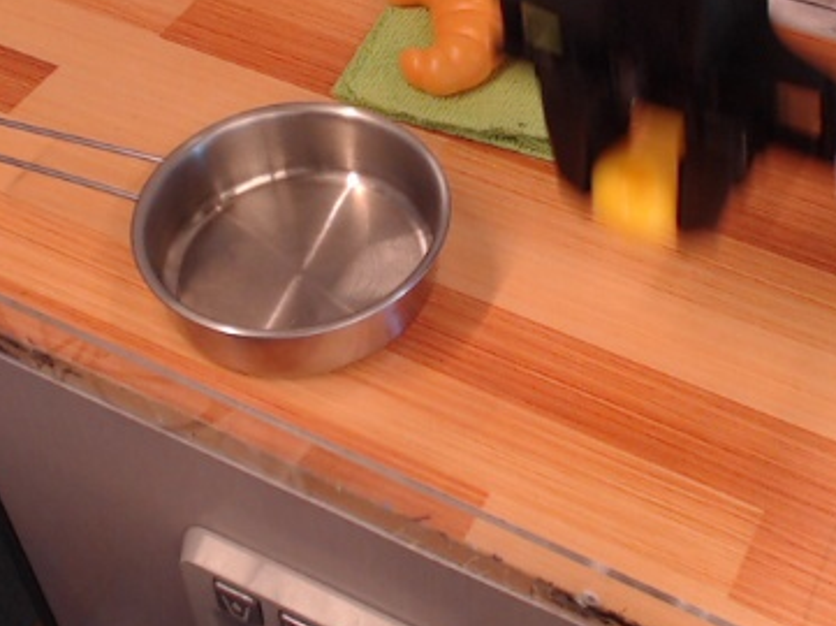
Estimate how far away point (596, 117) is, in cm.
39.8
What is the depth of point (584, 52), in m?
0.39
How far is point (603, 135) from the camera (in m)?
0.41
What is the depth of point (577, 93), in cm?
38.9
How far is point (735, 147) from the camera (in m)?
0.37
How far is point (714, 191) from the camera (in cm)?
38.3
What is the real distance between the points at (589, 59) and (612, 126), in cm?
3.3
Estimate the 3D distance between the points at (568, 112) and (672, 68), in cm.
3.8
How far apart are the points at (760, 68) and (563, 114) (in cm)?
5.7
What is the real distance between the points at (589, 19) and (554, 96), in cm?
2.3
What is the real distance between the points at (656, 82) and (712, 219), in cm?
4.8
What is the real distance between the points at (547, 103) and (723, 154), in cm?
5.2
